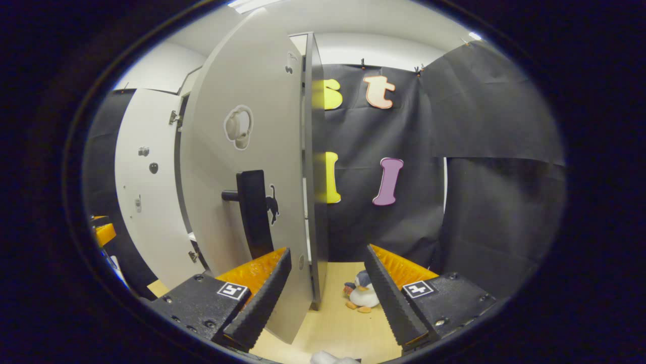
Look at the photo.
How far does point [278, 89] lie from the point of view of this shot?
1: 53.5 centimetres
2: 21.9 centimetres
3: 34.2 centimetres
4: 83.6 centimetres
2
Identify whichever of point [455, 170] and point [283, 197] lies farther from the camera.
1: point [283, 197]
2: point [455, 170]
2
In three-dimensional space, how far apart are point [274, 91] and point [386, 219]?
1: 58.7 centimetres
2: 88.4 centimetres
2
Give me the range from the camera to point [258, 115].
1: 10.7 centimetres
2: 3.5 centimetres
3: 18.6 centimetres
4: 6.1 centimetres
3
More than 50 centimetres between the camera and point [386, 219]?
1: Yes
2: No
1
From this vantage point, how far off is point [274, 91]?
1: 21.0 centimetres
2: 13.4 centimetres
1
